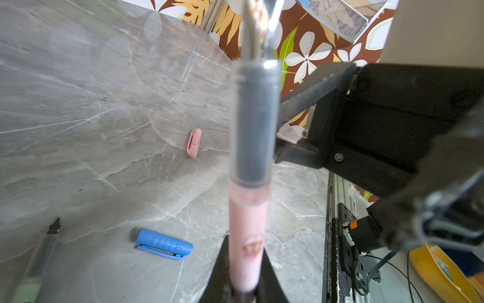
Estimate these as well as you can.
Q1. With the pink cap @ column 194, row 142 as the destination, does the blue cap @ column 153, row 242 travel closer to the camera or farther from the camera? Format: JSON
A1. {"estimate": "farther"}

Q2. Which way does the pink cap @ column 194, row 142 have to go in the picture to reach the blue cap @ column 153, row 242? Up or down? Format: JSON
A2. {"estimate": "down"}

